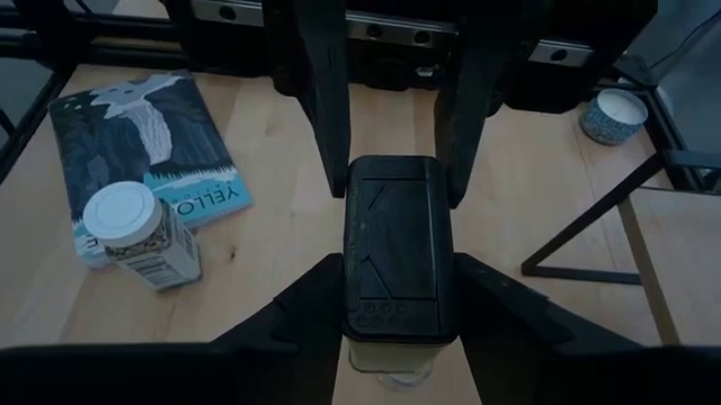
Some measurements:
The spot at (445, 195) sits 11 centimeters from the camera.
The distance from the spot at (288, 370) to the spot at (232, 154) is 38 centimeters.
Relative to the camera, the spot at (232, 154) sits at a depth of 40 centimeters.
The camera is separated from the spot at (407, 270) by 10 centimeters.
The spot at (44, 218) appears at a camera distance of 35 centimeters.
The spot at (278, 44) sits 13 centimeters from the camera.
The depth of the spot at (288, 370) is 5 centimeters.
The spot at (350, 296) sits 10 centimeters from the camera.
